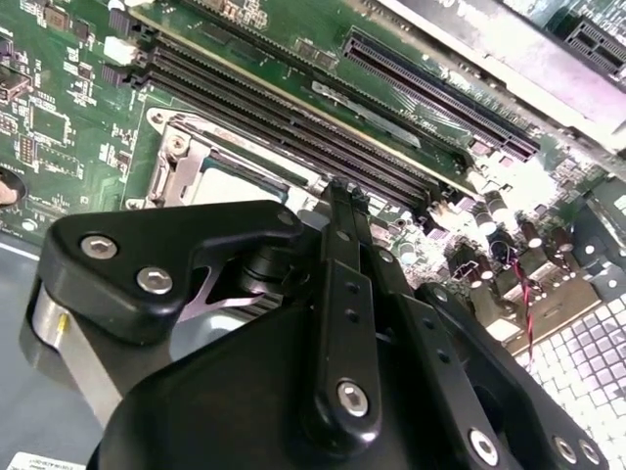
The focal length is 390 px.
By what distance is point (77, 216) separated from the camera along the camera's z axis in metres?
0.076

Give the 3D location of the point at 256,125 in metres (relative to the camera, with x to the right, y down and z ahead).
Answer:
(-0.023, -0.045, 0.165)

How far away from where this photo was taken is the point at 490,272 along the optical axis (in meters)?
0.200

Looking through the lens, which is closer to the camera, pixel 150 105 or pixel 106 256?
pixel 106 256

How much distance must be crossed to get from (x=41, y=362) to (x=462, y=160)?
0.515 ft

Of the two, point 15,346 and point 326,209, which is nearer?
point 326,209

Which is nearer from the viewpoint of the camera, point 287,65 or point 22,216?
point 287,65

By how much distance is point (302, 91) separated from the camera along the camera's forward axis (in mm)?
133

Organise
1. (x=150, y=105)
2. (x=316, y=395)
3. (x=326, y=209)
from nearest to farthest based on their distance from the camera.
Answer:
(x=316, y=395) < (x=326, y=209) < (x=150, y=105)

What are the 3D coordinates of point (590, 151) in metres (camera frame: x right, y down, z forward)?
(0.067, -0.020, 0.092)

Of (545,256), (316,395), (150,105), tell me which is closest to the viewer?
(316,395)

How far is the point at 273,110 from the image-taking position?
0.524 ft

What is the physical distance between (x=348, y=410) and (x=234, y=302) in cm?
5.5

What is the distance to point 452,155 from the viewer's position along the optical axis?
0.538 feet

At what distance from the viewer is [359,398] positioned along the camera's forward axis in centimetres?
6.3

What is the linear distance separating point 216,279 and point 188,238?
17 mm

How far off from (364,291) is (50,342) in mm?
67

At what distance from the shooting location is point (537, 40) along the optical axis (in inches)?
3.09

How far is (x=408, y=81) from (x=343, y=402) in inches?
4.78

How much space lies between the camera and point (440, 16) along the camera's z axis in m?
0.077

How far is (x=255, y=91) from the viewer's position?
159mm

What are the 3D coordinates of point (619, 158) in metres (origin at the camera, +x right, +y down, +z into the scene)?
(0.074, -0.018, 0.093)
